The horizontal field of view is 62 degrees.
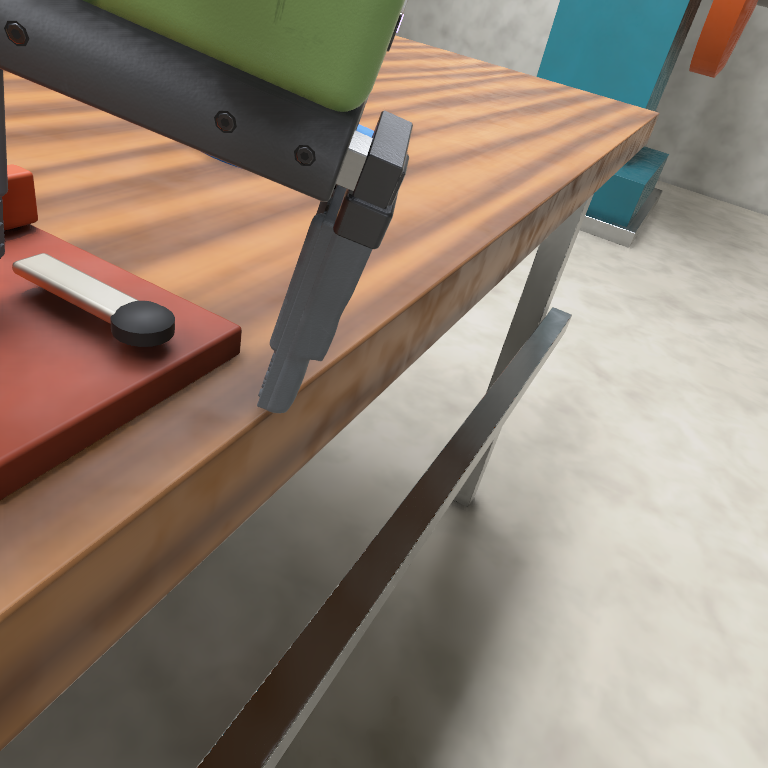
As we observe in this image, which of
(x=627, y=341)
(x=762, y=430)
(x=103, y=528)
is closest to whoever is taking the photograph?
(x=103, y=528)

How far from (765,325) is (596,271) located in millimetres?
739

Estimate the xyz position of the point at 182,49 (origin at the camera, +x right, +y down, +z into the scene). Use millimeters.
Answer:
(-40, -66, 126)

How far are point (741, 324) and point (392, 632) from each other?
2.25 metres

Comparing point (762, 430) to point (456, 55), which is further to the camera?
point (762, 430)

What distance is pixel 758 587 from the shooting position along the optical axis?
1433 millimetres

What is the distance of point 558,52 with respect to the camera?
126.27 inches

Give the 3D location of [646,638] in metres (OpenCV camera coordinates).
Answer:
(0.519, 0.503, 1.257)

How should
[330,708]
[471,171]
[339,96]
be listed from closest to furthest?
[339,96]
[471,171]
[330,708]

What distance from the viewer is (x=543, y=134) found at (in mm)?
704

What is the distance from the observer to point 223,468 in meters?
0.21

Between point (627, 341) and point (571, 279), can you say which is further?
point (571, 279)

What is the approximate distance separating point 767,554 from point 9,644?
68.79 inches

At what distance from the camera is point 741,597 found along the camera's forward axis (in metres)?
1.40

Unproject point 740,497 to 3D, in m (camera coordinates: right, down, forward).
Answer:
(0.950, 0.303, 1.694)

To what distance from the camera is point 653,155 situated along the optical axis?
146.72 inches

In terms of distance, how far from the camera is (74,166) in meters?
0.36

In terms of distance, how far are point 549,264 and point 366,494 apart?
25.31 inches

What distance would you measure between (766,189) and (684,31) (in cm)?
159.4

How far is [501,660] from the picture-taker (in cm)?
115.2

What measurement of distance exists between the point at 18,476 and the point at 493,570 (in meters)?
1.25

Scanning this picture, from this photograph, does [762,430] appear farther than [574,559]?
Yes

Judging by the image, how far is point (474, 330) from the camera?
216.2 cm
